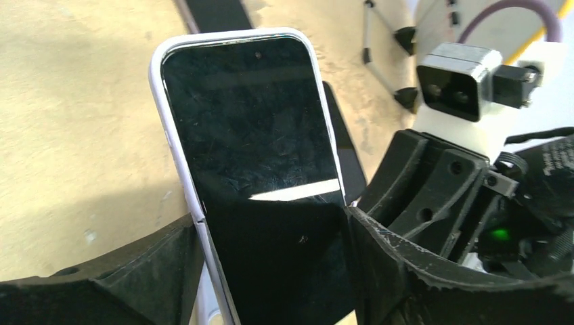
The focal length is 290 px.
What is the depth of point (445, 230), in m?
0.180
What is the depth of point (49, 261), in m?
0.162
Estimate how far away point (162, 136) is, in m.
0.220
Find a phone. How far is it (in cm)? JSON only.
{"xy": [235, 82], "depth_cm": 10.9}
